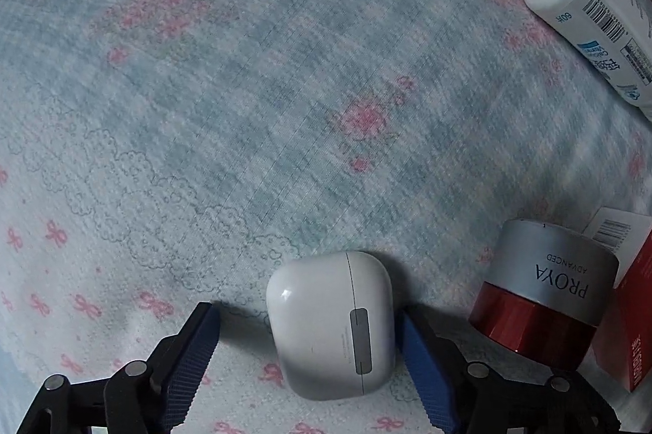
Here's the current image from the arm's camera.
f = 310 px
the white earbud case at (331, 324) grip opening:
4.2 cm
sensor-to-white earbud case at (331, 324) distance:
9.6 cm
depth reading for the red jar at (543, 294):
7.2 cm
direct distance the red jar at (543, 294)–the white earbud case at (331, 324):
6.9 cm
